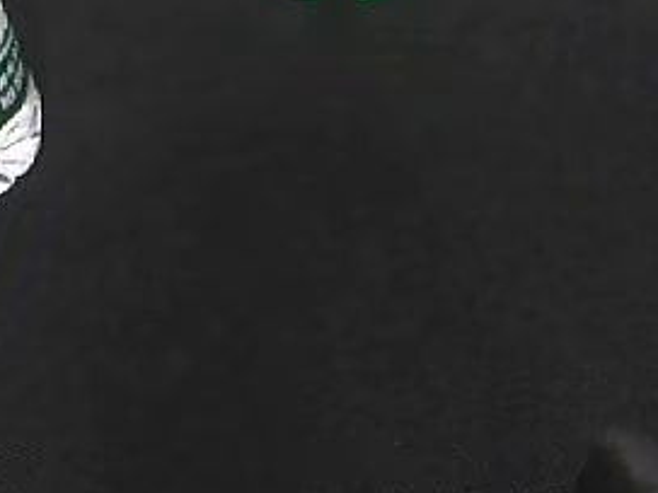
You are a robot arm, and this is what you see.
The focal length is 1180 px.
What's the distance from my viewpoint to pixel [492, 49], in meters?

0.390m.

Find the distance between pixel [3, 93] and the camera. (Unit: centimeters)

33.7cm.

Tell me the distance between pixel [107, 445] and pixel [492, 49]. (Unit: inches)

7.1in.

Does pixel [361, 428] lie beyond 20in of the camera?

No.

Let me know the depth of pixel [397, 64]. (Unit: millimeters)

389mm.

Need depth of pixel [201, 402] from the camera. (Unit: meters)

0.313m.

